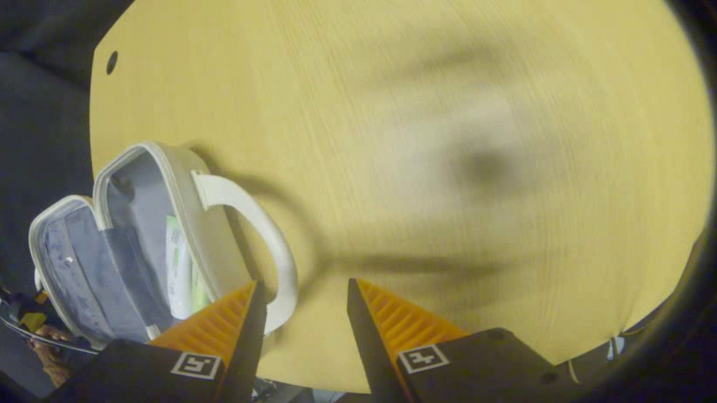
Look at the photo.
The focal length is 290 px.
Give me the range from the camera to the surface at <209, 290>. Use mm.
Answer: 131 mm
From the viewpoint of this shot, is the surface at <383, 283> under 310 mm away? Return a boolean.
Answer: true
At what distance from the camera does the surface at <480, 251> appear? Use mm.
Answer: 133 mm
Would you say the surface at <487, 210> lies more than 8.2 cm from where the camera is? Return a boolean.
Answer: true
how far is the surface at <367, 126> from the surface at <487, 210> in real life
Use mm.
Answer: 80 mm
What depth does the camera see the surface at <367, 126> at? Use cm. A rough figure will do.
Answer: 14 cm
